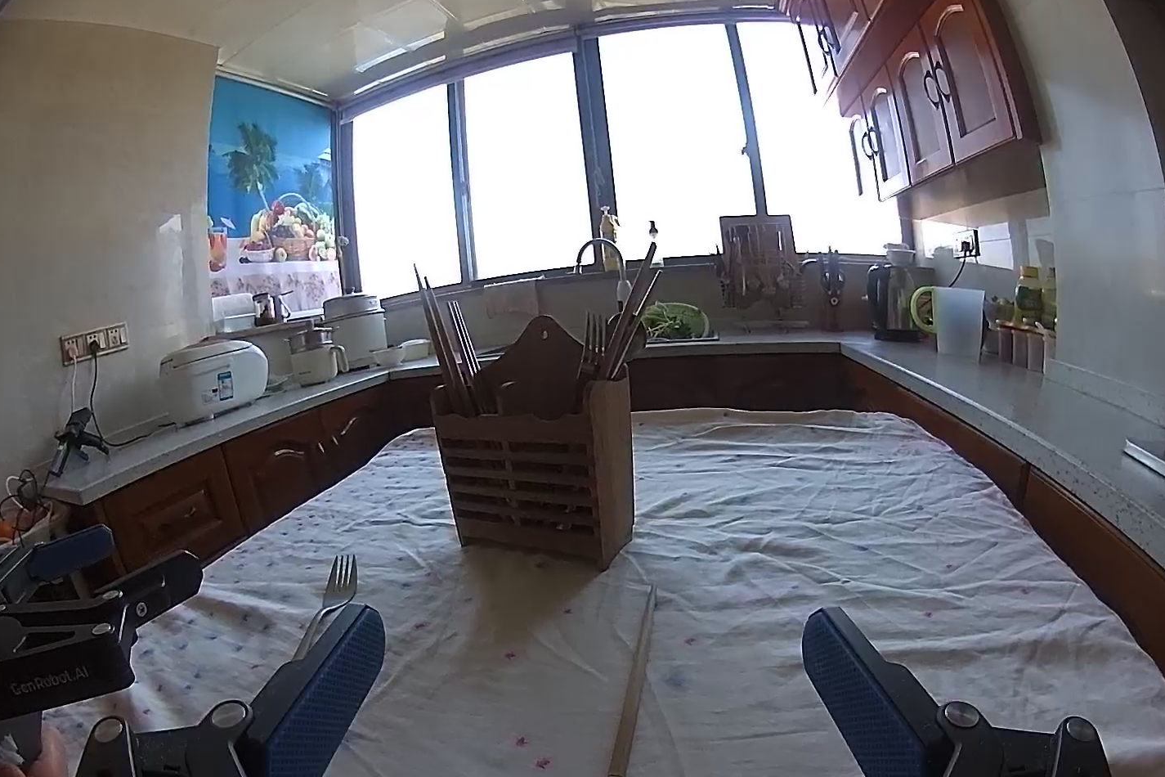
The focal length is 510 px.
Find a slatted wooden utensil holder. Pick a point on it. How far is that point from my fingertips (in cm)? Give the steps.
Where the fingertips would meet: pixel (594, 600), depth ≈ 12.9 cm
Slatted wooden utensil holder: pixel (527, 481), depth ≈ 38.1 cm
Ahead = object depth - fingertip depth = 38.1 - 12.9 = 25.2 cm
Right of the fingertips ≈ -4.9 cm
Down from the fingertips ≈ -2.1 cm
Distance = √(ahead² + right² + down²) = √(25.2² + (-4.9)² + (-2.1)²) = 25.8 cm
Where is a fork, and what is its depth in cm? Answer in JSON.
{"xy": [341, 588], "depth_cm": 36.3}
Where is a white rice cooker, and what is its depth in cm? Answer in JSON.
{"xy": [213, 378], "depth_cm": 111.0}
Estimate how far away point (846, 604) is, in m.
0.286
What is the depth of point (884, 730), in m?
0.066
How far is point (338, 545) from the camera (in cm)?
44.1
